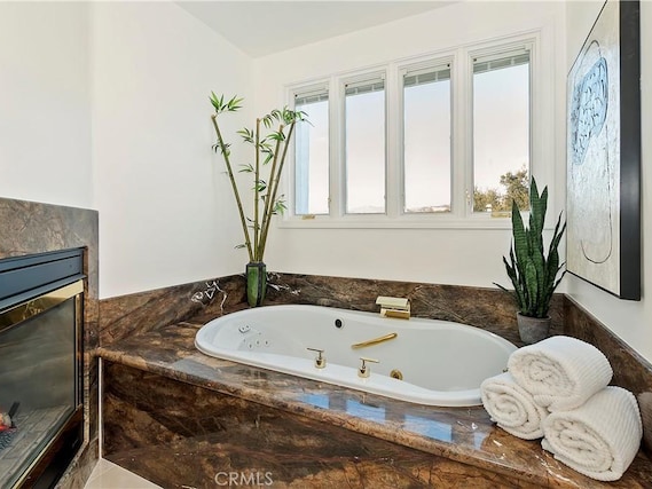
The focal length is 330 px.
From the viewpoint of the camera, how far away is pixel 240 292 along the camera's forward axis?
265 centimetres

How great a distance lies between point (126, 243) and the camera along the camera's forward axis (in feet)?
6.07

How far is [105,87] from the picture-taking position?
174cm

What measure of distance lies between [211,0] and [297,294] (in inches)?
80.8

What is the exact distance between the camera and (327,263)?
252cm

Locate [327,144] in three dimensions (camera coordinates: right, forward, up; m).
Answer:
(0.01, 2.62, 0.79)

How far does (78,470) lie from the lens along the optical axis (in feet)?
4.84

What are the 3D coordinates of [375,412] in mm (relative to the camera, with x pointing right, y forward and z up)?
(159, 1043, -537)

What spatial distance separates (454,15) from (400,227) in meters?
1.38

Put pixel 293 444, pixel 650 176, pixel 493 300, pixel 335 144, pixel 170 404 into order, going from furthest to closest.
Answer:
pixel 335 144, pixel 493 300, pixel 170 404, pixel 293 444, pixel 650 176

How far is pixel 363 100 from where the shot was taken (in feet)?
8.11

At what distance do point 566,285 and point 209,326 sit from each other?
6.65 feet

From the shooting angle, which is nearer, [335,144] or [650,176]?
[650,176]

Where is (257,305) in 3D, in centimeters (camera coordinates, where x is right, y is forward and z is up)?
(-50, 246, -45)

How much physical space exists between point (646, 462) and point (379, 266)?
162 centimetres

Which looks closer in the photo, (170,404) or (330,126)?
(170,404)

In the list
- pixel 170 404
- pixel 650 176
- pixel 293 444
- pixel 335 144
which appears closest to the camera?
pixel 650 176

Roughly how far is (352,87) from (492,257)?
5.25 ft

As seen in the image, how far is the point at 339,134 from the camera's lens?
8.24ft

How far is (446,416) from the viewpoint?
1024mm

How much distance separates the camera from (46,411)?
1.37 m

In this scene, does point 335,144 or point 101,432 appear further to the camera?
point 335,144

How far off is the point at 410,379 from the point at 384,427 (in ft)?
3.39
